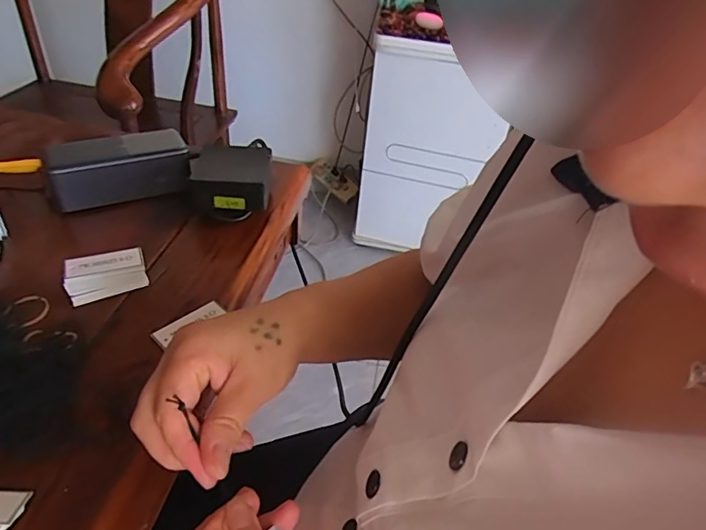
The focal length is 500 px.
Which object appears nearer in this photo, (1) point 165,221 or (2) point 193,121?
(1) point 165,221

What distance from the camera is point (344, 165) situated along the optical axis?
5.987 feet

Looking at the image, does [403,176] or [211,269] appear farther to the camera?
[403,176]

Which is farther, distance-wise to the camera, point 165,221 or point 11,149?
point 11,149

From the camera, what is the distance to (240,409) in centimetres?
26.4

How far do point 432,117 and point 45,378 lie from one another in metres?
1.247

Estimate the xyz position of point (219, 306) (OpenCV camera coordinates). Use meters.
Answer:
(-0.110, 0.034, 0.408)

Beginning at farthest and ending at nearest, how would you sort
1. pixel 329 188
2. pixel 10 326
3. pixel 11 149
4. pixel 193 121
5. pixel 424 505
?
pixel 329 188, pixel 193 121, pixel 11 149, pixel 10 326, pixel 424 505

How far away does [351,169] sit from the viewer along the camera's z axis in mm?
1821

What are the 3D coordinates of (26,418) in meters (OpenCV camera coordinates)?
(-0.200, 0.093, 0.304)

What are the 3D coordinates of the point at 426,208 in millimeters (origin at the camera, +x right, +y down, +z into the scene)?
(225, -175, 1532)

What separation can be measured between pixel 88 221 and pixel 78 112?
97.8 cm

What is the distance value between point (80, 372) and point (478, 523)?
277 mm

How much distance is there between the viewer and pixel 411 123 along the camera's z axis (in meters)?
1.402

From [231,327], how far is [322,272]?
126.5 cm

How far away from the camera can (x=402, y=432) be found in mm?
245

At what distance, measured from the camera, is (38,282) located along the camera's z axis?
41.0 cm

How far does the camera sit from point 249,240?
0.483 metres

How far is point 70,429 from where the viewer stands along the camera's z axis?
0.307 m

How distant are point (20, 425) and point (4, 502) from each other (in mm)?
46

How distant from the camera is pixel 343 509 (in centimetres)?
33.2

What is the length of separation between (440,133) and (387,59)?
256mm

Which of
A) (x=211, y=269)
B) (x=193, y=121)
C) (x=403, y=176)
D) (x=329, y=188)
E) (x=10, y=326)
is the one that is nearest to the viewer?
(x=10, y=326)
